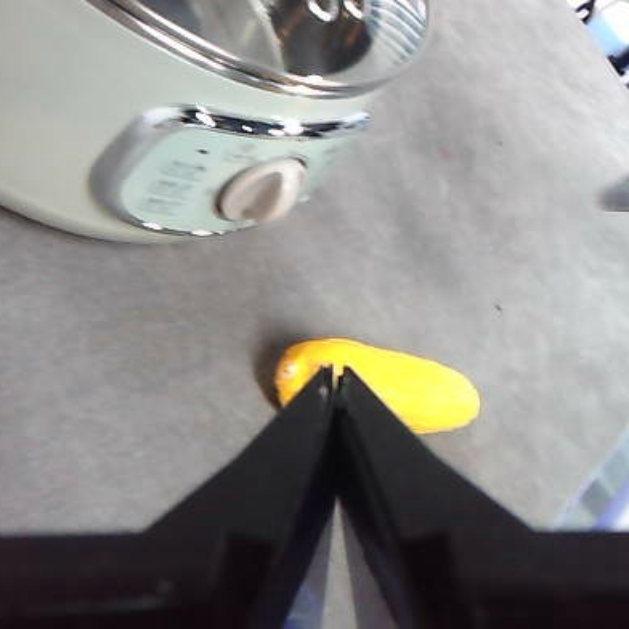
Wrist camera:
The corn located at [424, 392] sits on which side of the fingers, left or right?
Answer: In the photo, the corn located at [424, 392] is found to the right of the gripper.
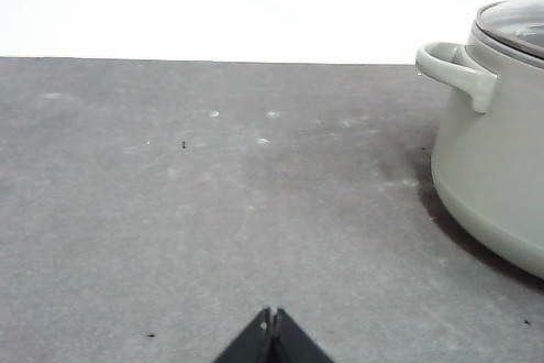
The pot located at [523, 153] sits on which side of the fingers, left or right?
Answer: In the photo, the pot located at [523, 153] is found to the right of the gripper.
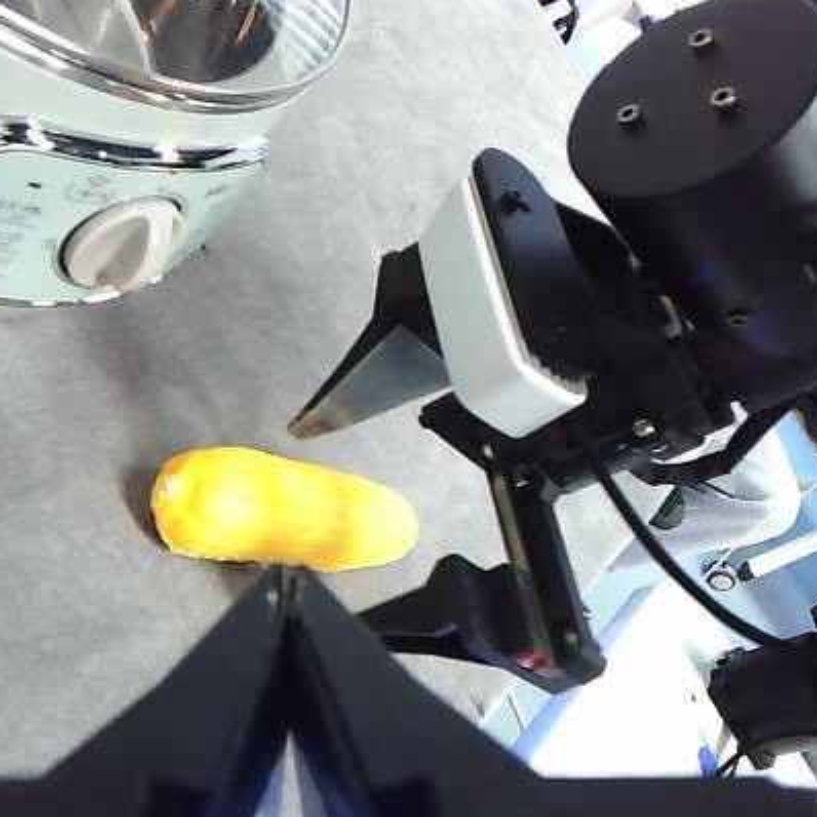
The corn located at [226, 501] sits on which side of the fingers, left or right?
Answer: In the photo, the corn located at [226, 501] is found to the left of the gripper.
